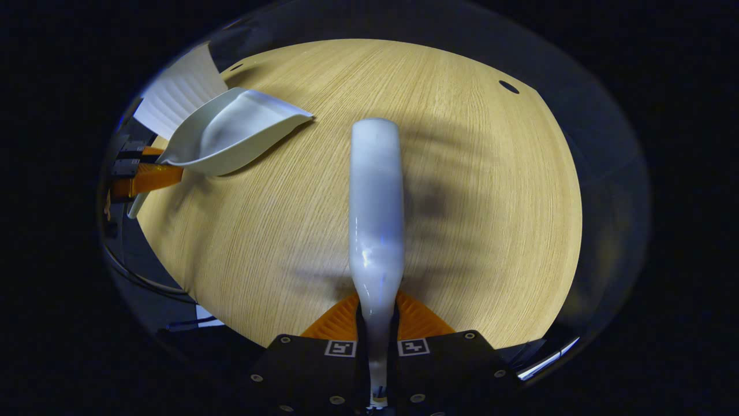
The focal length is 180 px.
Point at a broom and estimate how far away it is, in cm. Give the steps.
Pixel: (375, 201)
Edges: (349, 263), (403, 263)
Size in the image = 403 - 349 = 54 px
Actual size ≈ 3.5 cm
Depth = focal length · actual size / size in the image = 180 · 3.5 / 54 = 11.7 cm
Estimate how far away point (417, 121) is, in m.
0.18
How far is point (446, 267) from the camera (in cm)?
14.7
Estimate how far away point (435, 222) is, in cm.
15.6
